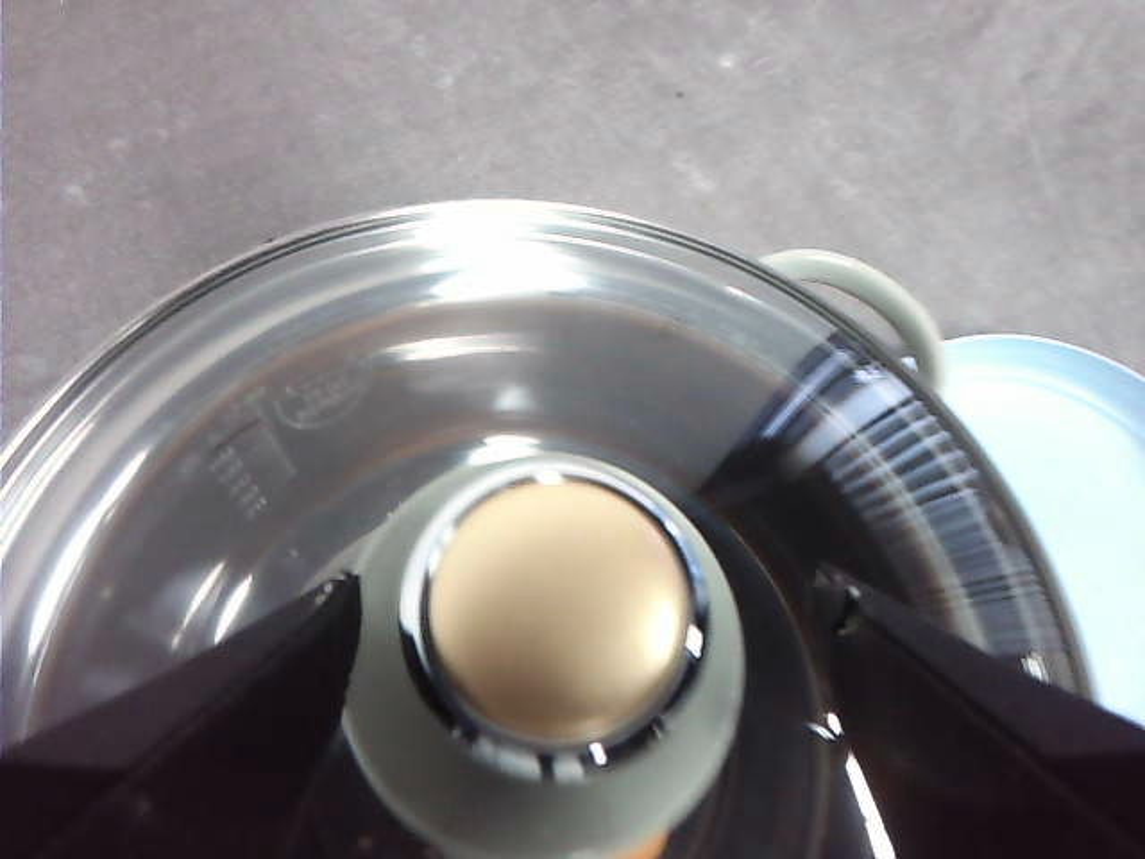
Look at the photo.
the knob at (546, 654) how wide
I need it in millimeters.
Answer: 38
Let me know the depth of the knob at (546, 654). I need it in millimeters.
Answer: 117
